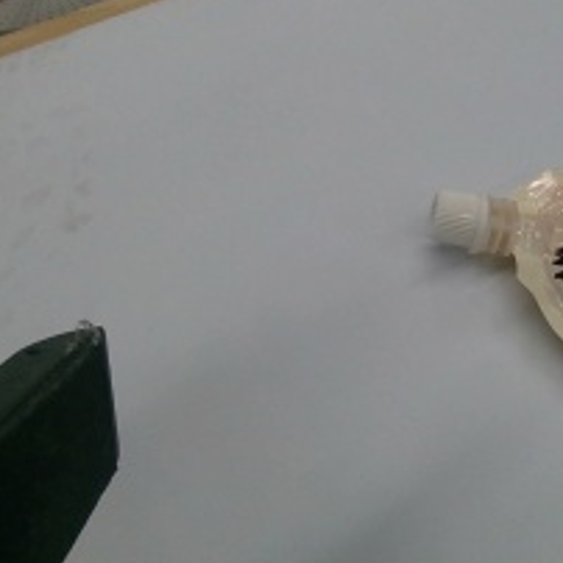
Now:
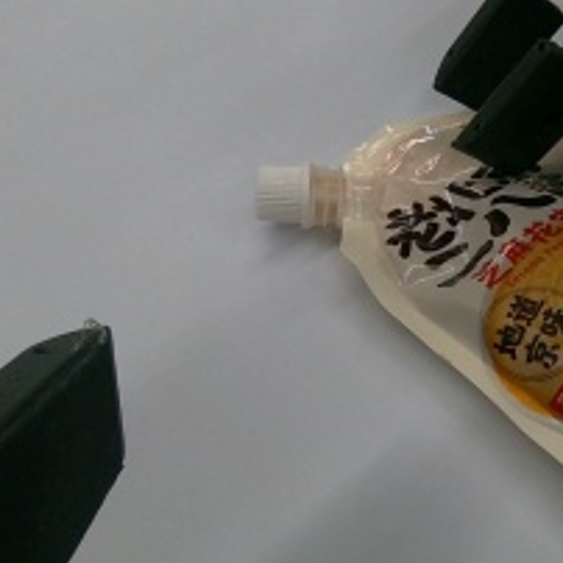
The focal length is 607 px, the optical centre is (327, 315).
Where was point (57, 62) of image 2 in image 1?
[217, 73]
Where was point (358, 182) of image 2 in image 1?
[526, 218]
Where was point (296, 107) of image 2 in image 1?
[453, 143]
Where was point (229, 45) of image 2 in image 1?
[385, 79]
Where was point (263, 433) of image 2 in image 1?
[431, 434]
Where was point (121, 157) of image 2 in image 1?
[282, 165]
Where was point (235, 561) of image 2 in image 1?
[406, 549]
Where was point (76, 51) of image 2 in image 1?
[235, 65]
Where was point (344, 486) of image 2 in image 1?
[513, 494]
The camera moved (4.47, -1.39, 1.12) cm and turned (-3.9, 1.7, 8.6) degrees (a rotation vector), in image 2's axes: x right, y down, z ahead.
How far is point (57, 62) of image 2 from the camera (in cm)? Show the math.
In image 1: (217, 73)
Lens distortion: small
With the camera's turn undone = (217, 73) rotated by (3.9, -1.7, -8.6) degrees = (155, 44)
Parallax in x = 155 - 57 = 98 px
Pixels from centre = 155 - 327 = -172 px
Depth = (focal length × move right - pixels from centre × move ahead) / parallax = (607 × 4.47 - (-172) × 1.12) / 98 = (2713.29 - (-192.64)) / 98 = 2905.93 / 98 = 29.7 cm
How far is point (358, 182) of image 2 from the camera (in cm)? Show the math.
In image 1: (526, 218)
Lens distortion: small
With the camera's turn undone = (526, 218) rotated by (3.9, -1.7, -8.6) degrees = (489, 149)
Parallax in x = 489 - 358 = 131 px
Pixels from centre = 489 - 327 = 162 px
Depth = (focal length × move right - pixels from centre × move ahead) / parallax = (607 × 4.47 - 162 × 1.12) / 131 = (2713.29 - 181.44) / 131 = 2531.85 / 131 = 19.3 cm
